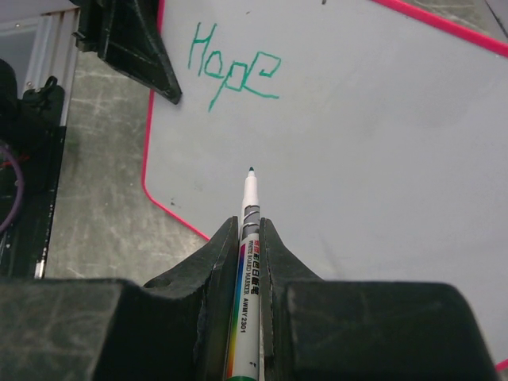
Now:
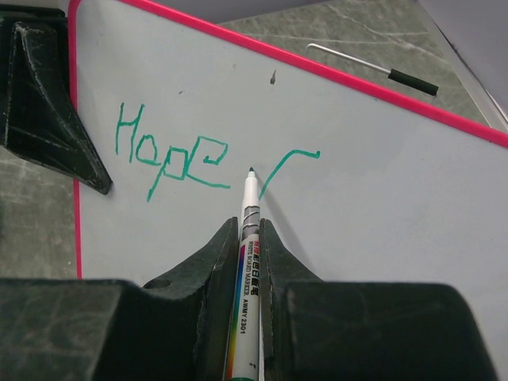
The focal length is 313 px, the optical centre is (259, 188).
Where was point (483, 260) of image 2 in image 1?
[481, 161]
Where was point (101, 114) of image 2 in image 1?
[181, 33]
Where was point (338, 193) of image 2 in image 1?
[366, 100]
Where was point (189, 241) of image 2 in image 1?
[238, 148]
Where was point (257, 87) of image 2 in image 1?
[310, 8]
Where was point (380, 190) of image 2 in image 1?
[401, 97]
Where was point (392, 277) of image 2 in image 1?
[404, 177]
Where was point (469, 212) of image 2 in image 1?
[473, 117]
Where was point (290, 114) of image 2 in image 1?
[334, 31]
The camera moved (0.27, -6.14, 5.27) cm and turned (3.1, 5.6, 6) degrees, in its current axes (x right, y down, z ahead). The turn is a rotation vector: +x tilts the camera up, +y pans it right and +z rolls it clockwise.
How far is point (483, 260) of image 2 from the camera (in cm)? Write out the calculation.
Match in image 1: (481, 161)
Lens distortion: small
Corrected for the turn = (481, 161) rotated by (-3.1, -5.6, -6) degrees = (434, 159)
Shift in y = 159 - 260 = -101 px
Pixels from centre = 159 - 188 = -29 px
Depth = (focal length * move down - pixels from centre * move ahead) / shift = (313 * (-6.14) - (-29) * 5.27) / (-101) = (-1921.82 - (-152.83)) / (-101) = -1768.99 / (-101) = 17.5 cm
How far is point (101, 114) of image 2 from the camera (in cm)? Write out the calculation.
Match in image 1: (181, 33)
Lens distortion: small
Corrected for the turn = (181, 33) rotated by (-3.1, -5.6, -6) degrees = (135, 60)
Shift in y = 60 - 114 = -54 px
Pixels from centre = 60 - 188 = -128 px
Depth = (focal length * move down - pixels from centre * move ahead) / shift = (313 * (-6.14) - (-128) * 5.27) / (-54) = (-1921.82 - (-674.56)) / (-54) = -1247.26 / (-54) = 23.1 cm
